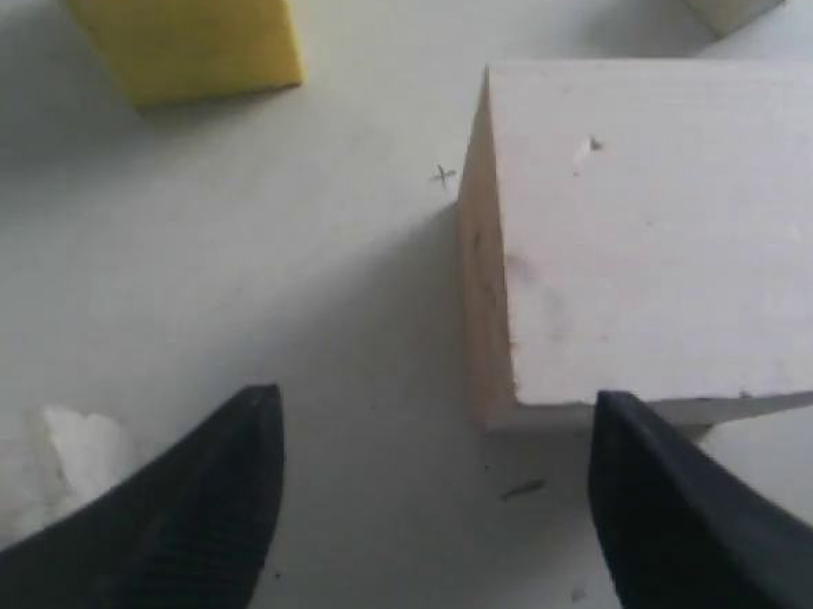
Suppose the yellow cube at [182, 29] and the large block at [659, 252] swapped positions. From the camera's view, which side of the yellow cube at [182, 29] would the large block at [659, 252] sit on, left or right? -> left
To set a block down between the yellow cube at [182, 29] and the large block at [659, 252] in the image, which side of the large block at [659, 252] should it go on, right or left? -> left
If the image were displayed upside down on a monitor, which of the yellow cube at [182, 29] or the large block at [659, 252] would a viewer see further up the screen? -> the large block
